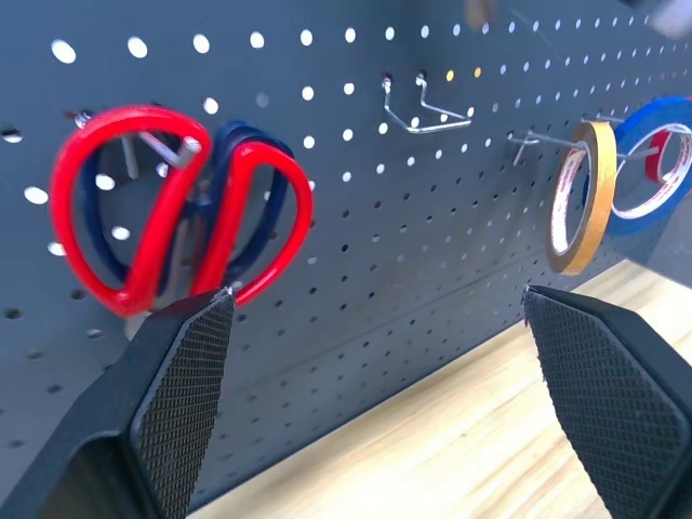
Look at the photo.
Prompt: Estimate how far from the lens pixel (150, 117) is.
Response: 13.3 cm

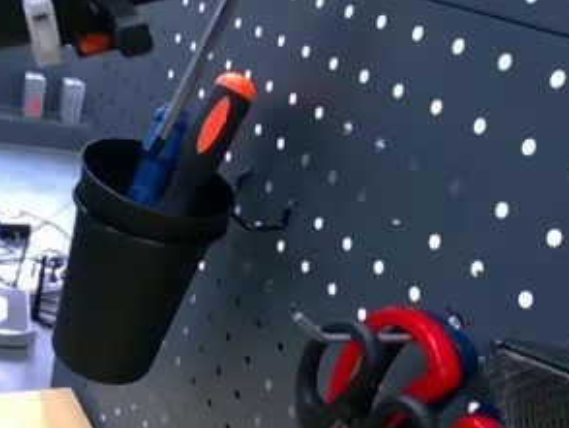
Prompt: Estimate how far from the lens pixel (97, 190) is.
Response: 35.2 cm

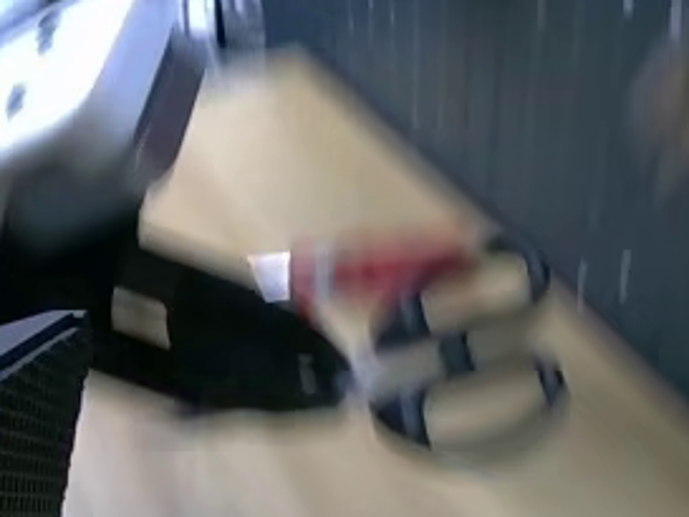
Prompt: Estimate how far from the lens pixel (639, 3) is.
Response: 33.8 cm

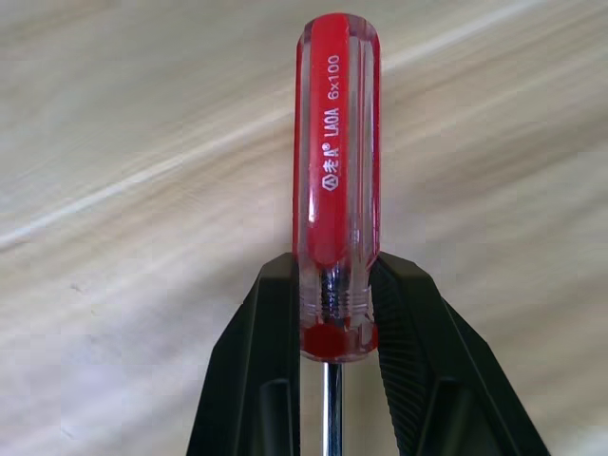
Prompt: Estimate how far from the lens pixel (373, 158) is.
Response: 9.7 cm

